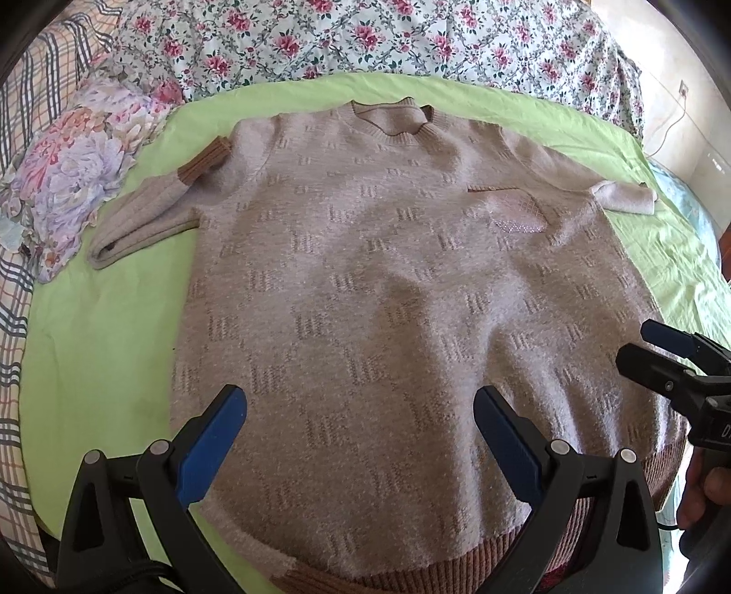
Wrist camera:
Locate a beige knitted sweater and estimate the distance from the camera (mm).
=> x=389, y=283, 214mm
